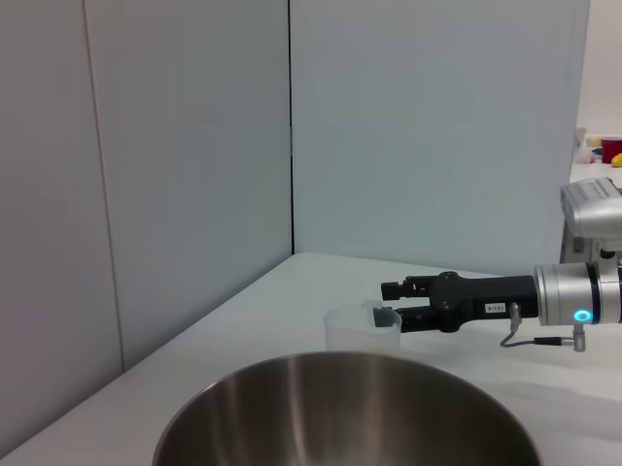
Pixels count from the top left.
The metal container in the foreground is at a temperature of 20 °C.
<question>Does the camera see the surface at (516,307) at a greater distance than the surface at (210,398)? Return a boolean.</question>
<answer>true</answer>
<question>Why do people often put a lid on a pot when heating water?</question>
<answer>A lid traps heat and steam, so the water comes to a boil faster.</answer>
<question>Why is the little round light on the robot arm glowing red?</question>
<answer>The little light on the arm is actually glowing blue, not red.</answer>
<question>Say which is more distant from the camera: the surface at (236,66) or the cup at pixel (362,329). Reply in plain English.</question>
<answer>Comparing the surface at (236,66) with the cup at pixel (362,329), the object at greater depth is the surface at (236,66).</answer>
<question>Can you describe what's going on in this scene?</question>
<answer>A robot arm with a black two-fingered gripper reaches in from the right, with its fingers by a whitish, translucent cup on a white surface. A large shiny metal container fills the foreground, and plain grey panels stand behind and to the left.</answer>
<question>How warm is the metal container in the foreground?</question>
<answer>20 °C</answer>
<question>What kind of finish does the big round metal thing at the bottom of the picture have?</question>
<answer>Shiny, with soft vertical streaks</answer>
